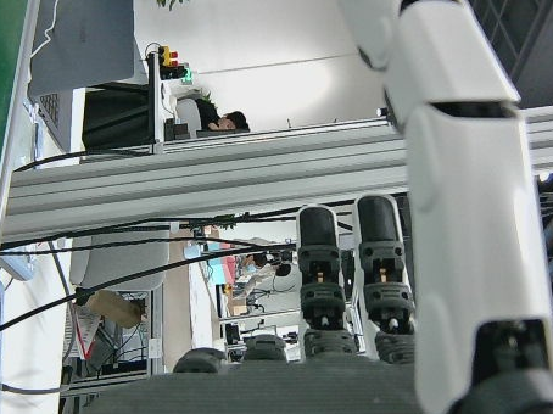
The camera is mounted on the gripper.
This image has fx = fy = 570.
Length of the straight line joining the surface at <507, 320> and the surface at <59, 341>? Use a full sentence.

The real-world distance between the surface at <507, 320> and the surface at <59, 341> is approximately 1148 mm.

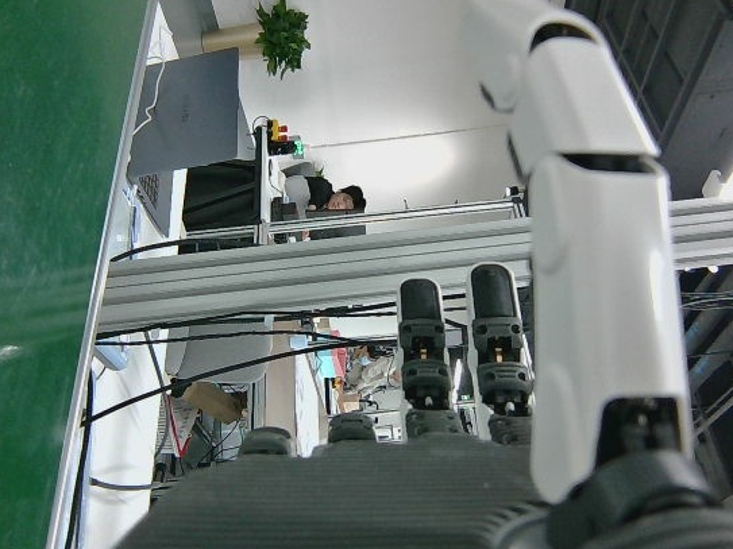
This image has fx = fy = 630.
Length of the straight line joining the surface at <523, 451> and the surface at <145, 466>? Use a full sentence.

The real-world distance between the surface at <523, 451> and the surface at <145, 466> is approximately 1155 mm.

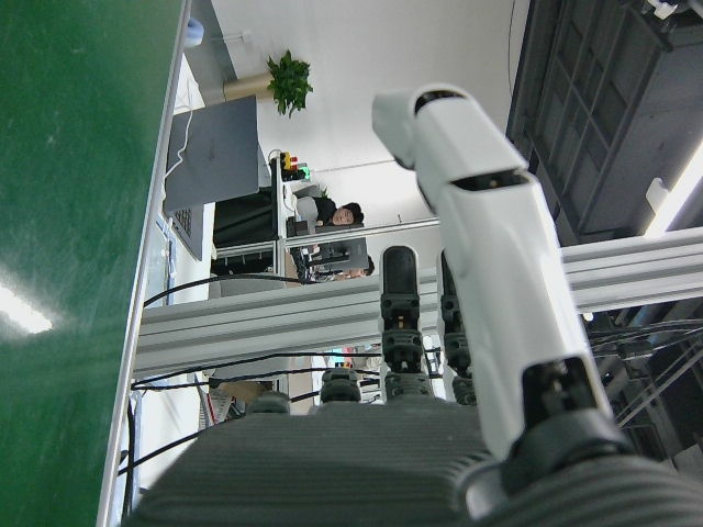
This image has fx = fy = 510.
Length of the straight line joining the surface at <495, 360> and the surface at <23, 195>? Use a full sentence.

The real-world distance between the surface at <495, 360> and the surface at <23, 195> is approximately 233 mm.

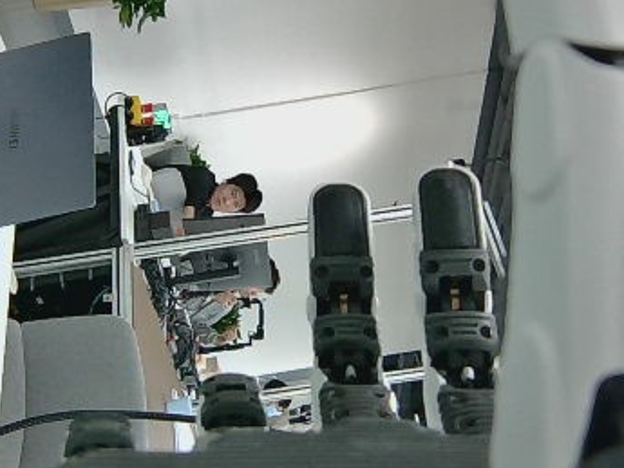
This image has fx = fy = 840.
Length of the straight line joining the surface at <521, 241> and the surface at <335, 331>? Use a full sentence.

The real-world distance between the surface at <521, 241> and the surface at <335, 331> is approximately 118 mm.

